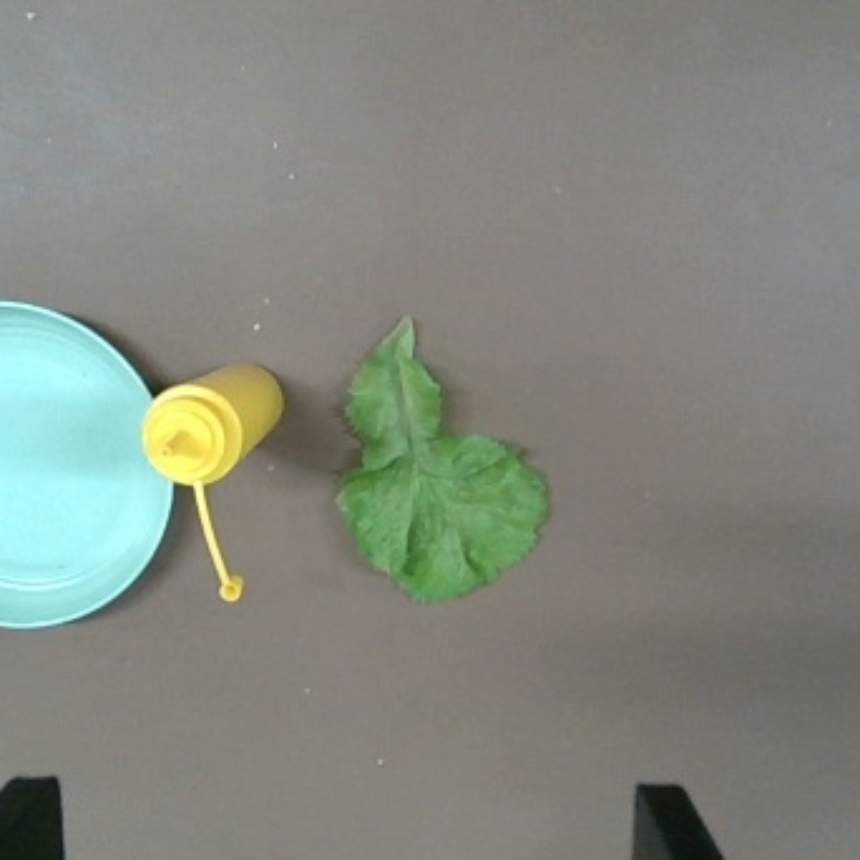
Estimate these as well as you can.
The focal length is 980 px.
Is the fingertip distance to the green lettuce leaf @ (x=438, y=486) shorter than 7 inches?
No
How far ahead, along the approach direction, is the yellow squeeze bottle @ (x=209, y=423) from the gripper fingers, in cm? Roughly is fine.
29
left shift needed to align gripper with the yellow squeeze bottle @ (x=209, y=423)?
Yes
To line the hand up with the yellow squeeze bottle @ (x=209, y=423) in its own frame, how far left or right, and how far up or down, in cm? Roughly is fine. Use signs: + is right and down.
(-8, -4)
